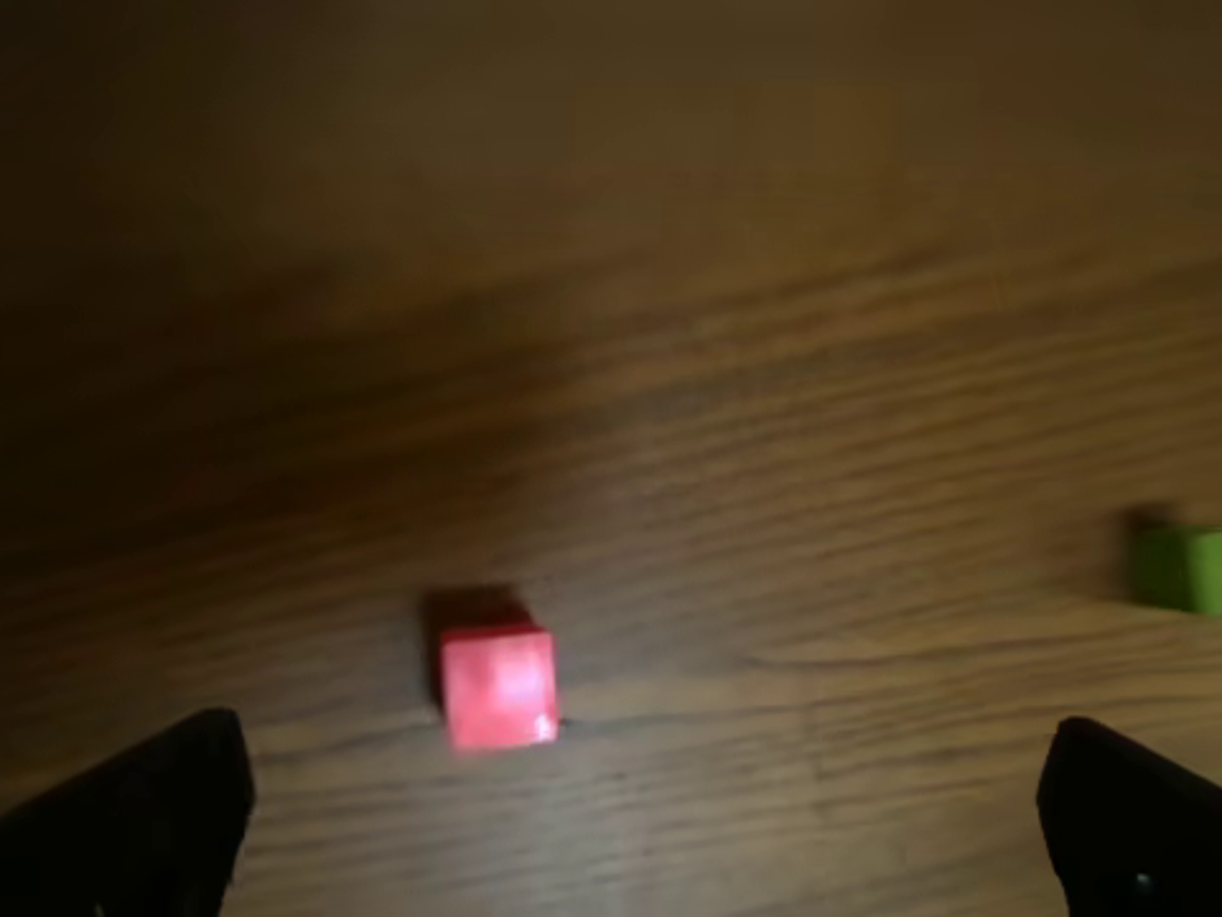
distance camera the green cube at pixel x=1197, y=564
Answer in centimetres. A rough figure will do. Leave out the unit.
26

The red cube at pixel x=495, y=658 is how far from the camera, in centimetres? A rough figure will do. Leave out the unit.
20

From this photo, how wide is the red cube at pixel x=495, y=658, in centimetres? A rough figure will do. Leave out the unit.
3

